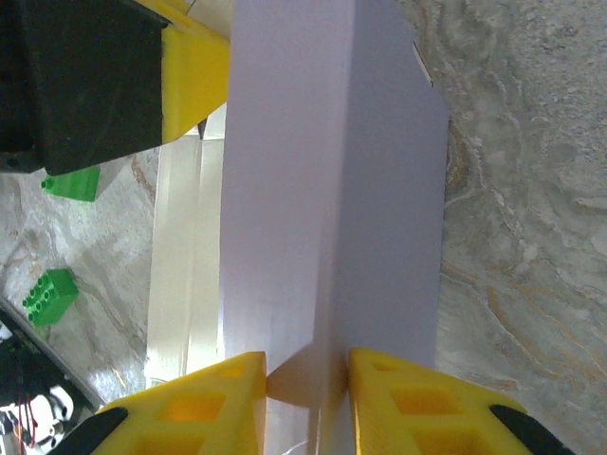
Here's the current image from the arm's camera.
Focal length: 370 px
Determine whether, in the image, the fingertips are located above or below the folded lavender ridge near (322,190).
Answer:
below
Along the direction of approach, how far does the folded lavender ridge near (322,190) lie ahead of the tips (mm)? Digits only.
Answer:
14
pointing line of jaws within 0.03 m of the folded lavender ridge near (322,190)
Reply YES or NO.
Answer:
NO
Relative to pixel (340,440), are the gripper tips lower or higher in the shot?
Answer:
higher
